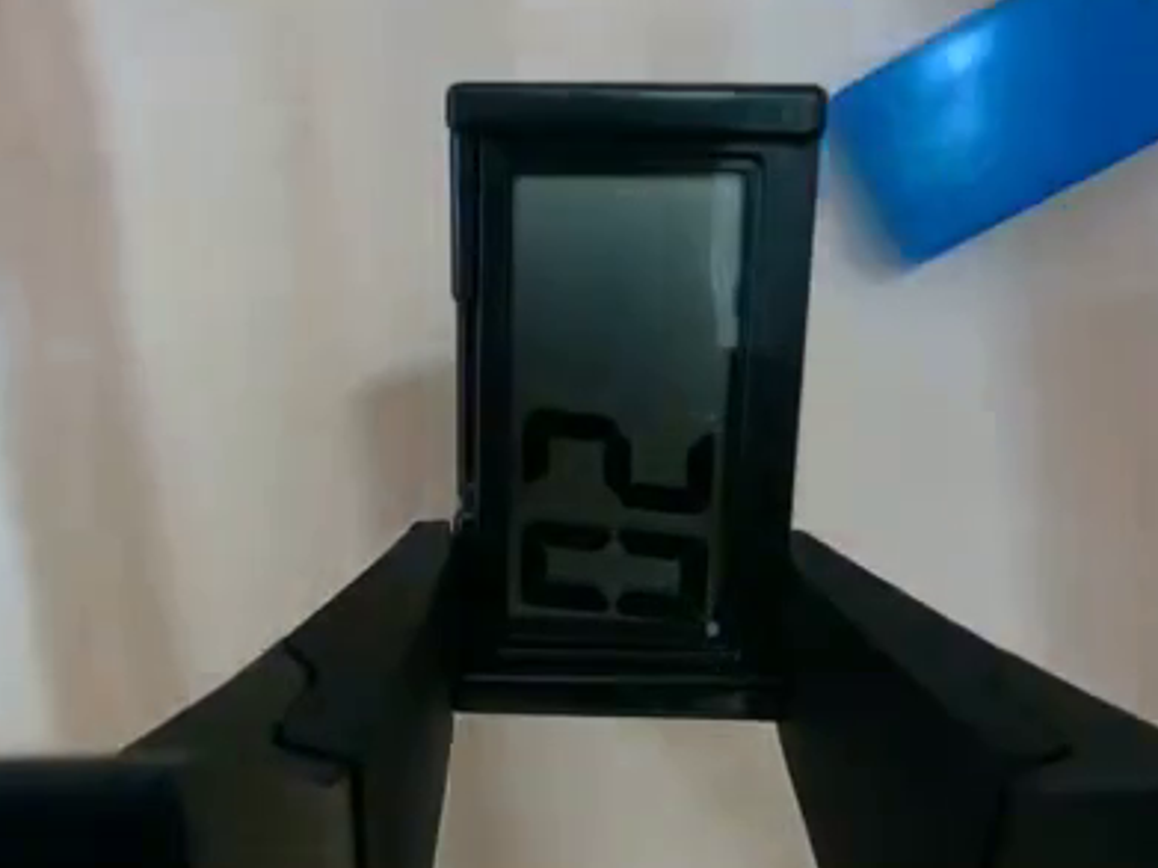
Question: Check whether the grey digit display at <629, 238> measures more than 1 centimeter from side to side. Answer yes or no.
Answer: Yes

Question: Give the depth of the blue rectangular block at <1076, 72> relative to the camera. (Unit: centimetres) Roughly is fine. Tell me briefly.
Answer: The range from the camera to the blue rectangular block at <1076, 72> is 17 centimeters.

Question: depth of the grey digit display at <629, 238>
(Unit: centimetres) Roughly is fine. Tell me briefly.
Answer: The estimated depth of the grey digit display at <629, 238> from the camera is 9 centimeters.

